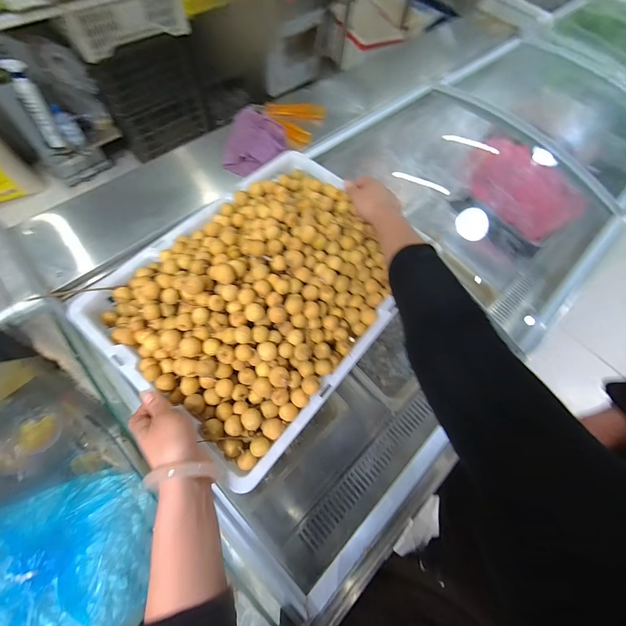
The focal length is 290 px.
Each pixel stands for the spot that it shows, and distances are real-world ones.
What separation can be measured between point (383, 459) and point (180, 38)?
196.0 cm

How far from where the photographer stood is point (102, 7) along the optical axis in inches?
44.09

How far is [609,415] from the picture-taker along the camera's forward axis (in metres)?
0.447

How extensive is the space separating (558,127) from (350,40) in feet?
5.022

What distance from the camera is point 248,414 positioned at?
13.88 inches

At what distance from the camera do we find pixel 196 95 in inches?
63.97

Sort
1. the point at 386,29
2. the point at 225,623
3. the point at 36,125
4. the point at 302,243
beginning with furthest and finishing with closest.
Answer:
the point at 386,29
the point at 36,125
the point at 302,243
the point at 225,623

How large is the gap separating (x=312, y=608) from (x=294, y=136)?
0.981 meters

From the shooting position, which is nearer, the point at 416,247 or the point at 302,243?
the point at 416,247

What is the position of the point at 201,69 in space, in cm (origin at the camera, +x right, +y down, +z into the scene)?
(-59.0, -128.6, 154.4)

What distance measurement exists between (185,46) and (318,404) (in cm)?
188.0

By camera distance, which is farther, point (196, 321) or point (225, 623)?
point (196, 321)

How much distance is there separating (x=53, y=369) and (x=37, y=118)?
1345mm

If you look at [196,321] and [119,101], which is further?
[119,101]

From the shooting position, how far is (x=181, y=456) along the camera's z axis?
28.9 cm

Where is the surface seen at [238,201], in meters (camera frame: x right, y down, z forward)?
(-0.124, -0.187, 0.488)

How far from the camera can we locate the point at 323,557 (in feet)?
1.951

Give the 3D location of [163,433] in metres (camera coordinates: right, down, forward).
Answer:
(-0.150, 0.120, 0.292)

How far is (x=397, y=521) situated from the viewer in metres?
0.488

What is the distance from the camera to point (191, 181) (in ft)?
2.601

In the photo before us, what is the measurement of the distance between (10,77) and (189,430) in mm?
1671

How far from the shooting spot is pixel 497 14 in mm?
1062

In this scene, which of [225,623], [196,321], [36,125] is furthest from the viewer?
[36,125]
